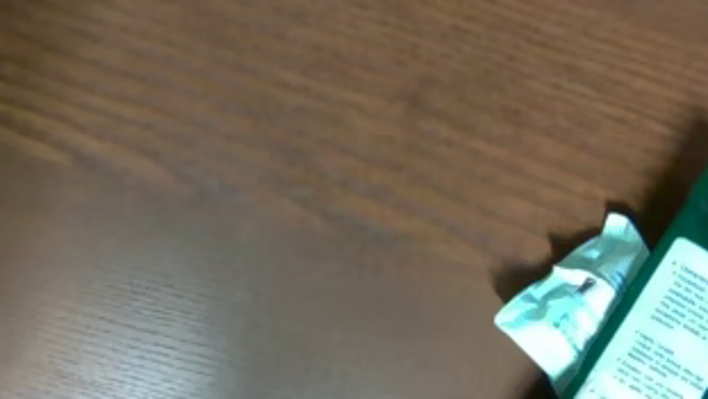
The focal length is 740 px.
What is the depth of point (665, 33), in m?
0.36
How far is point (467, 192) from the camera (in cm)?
37.3
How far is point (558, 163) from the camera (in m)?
0.37
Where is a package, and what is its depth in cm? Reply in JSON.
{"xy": [552, 318], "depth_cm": 35.6}
